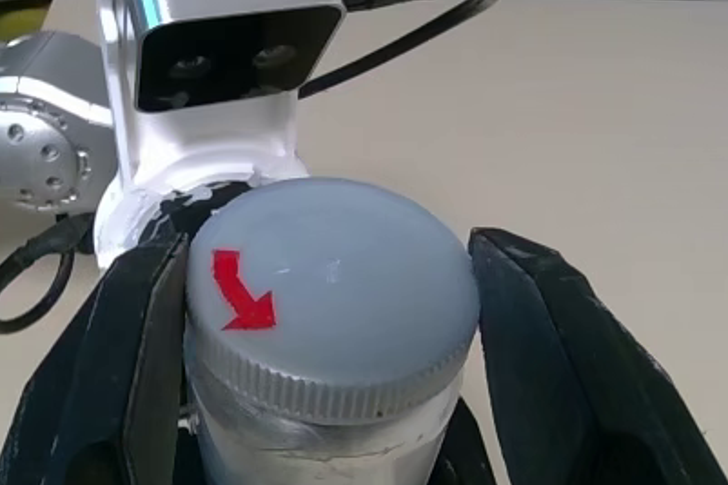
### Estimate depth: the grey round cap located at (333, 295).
I'd say 11.9 centimetres.

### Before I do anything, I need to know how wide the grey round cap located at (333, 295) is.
Roughly 4.9 centimetres.

